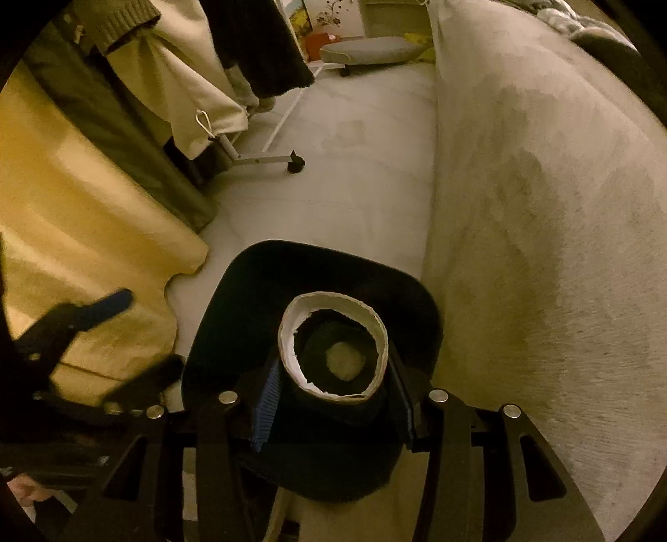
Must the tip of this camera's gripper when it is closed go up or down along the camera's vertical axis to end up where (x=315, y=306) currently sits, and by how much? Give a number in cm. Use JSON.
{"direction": "up", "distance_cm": 2.4}

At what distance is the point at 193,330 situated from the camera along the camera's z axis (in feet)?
1.882

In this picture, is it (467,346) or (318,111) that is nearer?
(467,346)

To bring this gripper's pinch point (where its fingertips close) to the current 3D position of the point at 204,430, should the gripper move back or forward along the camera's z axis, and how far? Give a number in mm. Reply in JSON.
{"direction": "back", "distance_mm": 73}

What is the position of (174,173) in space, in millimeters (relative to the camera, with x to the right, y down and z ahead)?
(-381, -256, 486)

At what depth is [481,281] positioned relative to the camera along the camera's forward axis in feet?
0.432

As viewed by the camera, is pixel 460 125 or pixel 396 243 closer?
pixel 460 125

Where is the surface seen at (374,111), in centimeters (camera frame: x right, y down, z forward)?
(13.7, -57.1, 72.0)

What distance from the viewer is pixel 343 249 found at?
55.5 cm

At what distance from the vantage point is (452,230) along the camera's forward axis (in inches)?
8.68

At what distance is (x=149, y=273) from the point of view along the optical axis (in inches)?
20.29

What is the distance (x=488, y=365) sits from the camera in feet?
0.331

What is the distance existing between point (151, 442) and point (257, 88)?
0.553 metres

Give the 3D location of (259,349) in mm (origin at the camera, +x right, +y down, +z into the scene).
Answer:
(-68, 62, 221)

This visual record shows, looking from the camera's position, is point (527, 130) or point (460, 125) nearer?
point (527, 130)

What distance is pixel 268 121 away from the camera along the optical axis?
2.534ft

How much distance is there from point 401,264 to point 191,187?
1.807 feet

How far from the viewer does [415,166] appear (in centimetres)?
59.5

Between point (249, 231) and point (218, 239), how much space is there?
104 mm

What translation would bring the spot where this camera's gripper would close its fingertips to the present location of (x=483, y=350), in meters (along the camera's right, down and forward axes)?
(0.075, -0.001, -0.019)

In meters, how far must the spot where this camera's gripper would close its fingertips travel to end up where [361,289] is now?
0.095

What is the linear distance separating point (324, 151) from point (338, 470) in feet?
2.446

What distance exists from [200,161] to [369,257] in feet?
1.849

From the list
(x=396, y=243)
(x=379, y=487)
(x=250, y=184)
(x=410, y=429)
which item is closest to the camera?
(x=410, y=429)

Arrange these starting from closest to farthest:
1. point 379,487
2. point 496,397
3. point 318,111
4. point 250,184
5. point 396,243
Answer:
point 496,397
point 379,487
point 396,243
point 250,184
point 318,111

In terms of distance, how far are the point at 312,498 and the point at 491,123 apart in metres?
0.351

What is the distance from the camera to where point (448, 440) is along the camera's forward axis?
5.3cm
